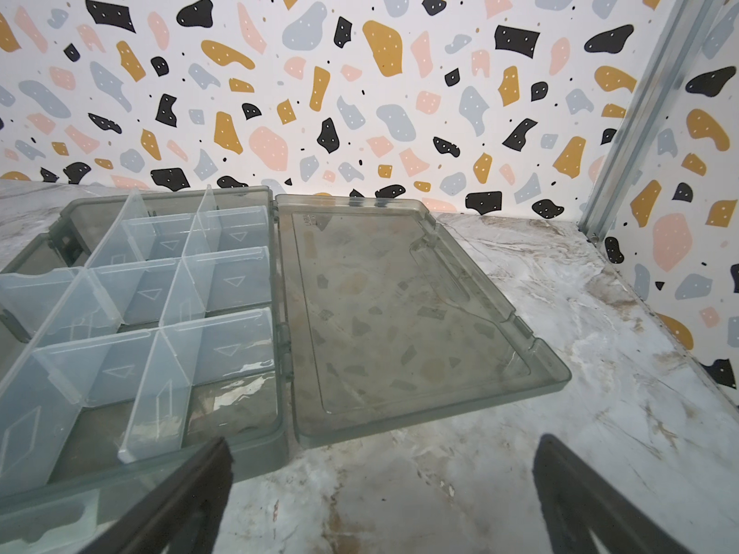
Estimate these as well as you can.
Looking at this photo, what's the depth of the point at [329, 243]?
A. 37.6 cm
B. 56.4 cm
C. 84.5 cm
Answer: A. 37.6 cm
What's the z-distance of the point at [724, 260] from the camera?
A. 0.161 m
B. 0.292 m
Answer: B. 0.292 m
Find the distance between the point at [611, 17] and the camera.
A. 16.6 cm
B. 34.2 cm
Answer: B. 34.2 cm
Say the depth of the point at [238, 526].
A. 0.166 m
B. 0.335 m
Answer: A. 0.166 m
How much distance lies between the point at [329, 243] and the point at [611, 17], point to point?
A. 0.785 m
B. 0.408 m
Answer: B. 0.408 m
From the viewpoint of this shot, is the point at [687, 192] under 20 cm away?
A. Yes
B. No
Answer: B. No
